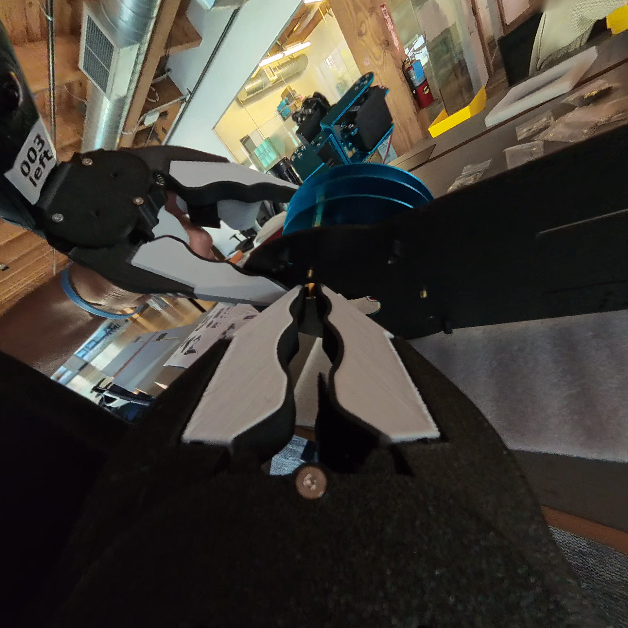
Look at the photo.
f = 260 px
<question>Please tell me the depth of point <482, 625> as seen from the camera.</question>
<answer>About 36 mm</answer>
<question>Estimate depth: point <247, 67>.</question>
<answer>About 3902 mm</answer>
<question>Could you check if point <220, 60> is closer to the camera than 1900 mm? Write 1 for yes and 0 for no.</question>
<answer>0</answer>
<question>How much distance separates the camera from point <351, 96>?</question>
<answer>About 261 mm</answer>
<question>Out of point <169, 153> and point <494, 180>, which is closer in?</question>
<answer>Point <494, 180></answer>
